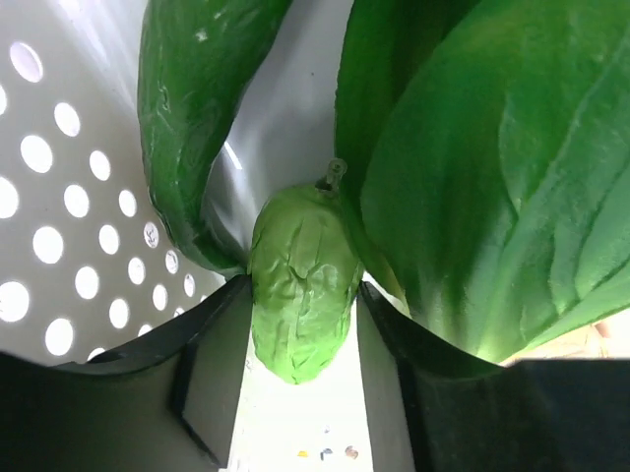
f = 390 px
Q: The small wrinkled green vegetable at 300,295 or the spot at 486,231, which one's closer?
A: The spot at 486,231.
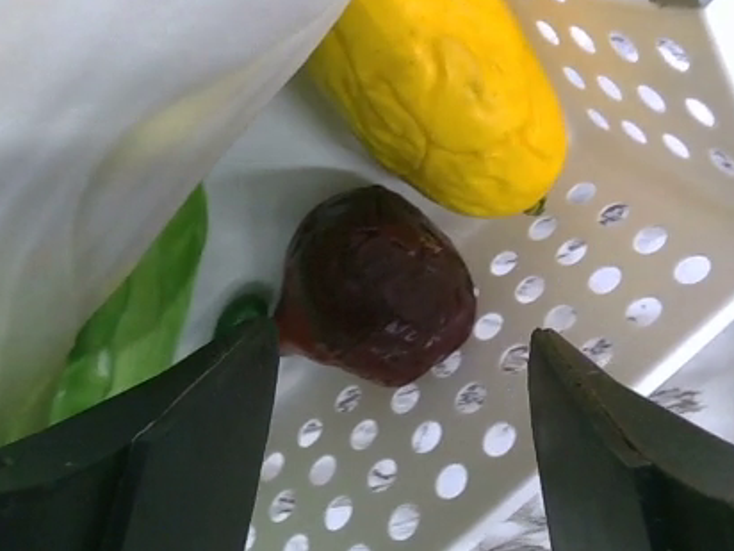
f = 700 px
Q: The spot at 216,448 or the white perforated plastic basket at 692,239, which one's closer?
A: The spot at 216,448.
